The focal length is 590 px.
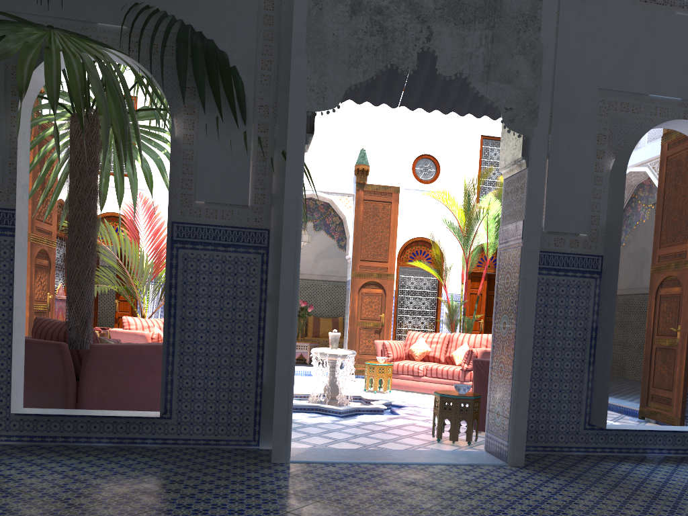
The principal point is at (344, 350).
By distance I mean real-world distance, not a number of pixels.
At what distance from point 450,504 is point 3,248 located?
2.31 metres

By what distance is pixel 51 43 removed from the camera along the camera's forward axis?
242 cm

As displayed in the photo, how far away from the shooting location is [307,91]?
2643mm

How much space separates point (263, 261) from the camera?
9.64ft

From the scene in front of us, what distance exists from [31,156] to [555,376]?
4.92 metres

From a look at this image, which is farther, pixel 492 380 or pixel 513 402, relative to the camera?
pixel 492 380

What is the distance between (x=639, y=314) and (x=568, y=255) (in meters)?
6.62

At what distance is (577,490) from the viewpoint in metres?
2.54

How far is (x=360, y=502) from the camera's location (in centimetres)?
219

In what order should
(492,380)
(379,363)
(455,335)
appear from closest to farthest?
(492,380), (379,363), (455,335)

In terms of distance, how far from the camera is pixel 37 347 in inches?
137

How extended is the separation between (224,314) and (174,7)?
1.47m

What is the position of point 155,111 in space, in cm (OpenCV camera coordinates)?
(-118, -150, 367)

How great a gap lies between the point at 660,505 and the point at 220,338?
209cm

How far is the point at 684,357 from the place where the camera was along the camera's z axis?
186 inches

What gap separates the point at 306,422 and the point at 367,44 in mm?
2527

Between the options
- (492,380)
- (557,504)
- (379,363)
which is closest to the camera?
(557,504)

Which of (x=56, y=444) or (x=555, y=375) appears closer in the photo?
(x=56, y=444)

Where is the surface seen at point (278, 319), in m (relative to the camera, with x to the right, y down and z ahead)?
(-0.30, -0.14, 2.68)

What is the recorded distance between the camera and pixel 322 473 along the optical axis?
258 centimetres

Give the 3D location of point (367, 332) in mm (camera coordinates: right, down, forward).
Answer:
(304, -237, 7709)

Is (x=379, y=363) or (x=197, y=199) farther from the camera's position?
(x=379, y=363)

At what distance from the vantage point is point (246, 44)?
9.37ft
